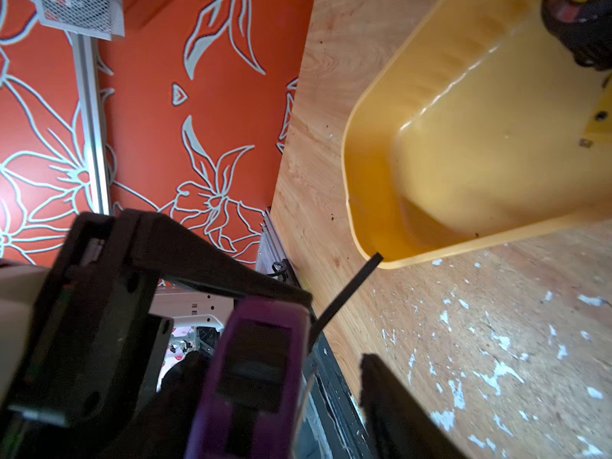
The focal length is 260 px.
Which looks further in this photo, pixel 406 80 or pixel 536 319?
pixel 406 80

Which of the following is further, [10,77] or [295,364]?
[10,77]

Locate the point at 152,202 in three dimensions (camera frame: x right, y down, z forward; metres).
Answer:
(-0.406, -0.065, 0.646)

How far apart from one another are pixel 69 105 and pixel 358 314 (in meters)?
0.662

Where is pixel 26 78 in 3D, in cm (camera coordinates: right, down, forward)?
(-53.1, -26.6, 44.0)

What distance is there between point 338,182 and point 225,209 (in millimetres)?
425

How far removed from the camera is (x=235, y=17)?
1.710 ft

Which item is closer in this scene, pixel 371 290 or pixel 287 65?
pixel 371 290

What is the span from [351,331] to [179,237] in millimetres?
318

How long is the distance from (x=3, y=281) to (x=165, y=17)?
1.968 feet

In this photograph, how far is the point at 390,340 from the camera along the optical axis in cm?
30.8

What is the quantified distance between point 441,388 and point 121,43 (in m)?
0.717

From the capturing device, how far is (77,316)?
83 millimetres

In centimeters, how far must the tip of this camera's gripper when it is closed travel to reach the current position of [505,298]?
18.9

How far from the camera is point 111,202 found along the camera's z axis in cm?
60.6

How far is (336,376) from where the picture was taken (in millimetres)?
407

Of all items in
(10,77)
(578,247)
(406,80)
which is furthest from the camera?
(10,77)

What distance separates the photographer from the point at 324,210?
17.87 inches

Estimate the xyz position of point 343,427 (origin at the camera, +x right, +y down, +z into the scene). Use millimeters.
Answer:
(52, 268, 385)

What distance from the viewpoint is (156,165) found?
1.976ft

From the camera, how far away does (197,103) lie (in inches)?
22.46

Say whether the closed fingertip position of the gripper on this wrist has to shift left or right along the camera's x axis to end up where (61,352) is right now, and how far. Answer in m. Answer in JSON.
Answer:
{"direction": "left", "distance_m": 0.074}

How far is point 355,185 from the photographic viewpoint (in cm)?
28.1

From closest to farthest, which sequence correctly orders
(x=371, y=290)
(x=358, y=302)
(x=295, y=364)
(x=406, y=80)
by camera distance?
(x=295, y=364)
(x=406, y=80)
(x=371, y=290)
(x=358, y=302)

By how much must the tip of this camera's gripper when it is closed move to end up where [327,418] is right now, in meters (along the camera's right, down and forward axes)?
(0.040, 0.233, 0.325)

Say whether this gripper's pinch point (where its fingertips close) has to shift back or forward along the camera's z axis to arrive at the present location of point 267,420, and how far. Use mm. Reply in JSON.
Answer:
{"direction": "back", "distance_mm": 25}

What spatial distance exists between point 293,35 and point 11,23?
519 millimetres
